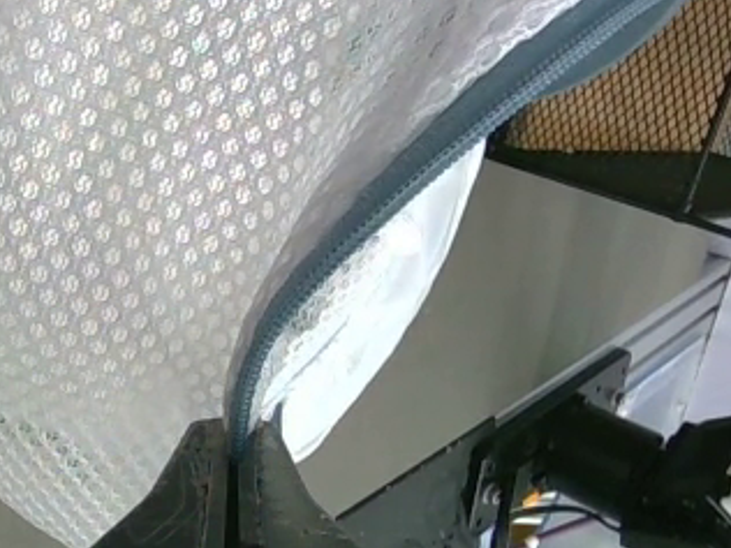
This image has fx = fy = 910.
Question: Camera distance of the laundry bag at (x=58, y=119)?
Answer: The depth is 137 millimetres.

Question: Please tell me the depth of the surface at (x=489, y=45) as seen from the camera.
Answer: Maybe 118 millimetres.

Question: How far is the laundry bag at (x=58, y=119) to the surface at (x=343, y=86)?
Answer: Around 45 millimetres, point to point.

Question: checking depth order, the surface at (x=554, y=35) or the surface at (x=112, y=280) nearer the camera?
Answer: The surface at (x=554, y=35) is closer to the camera.

Question: What's the camera depth reading for the surface at (x=459, y=347)?
Answer: Depth: 484 millimetres.

Question: Tell me the distance from the camera to the surface at (x=343, y=86).
Answer: 133 millimetres.

Question: Let me know the depth of the surface at (x=565, y=42).
Answer: Looks like 116 millimetres.

Question: I'd like the distance from the camera to the surface at (x=510, y=160).
Answer: Maybe 429 millimetres.

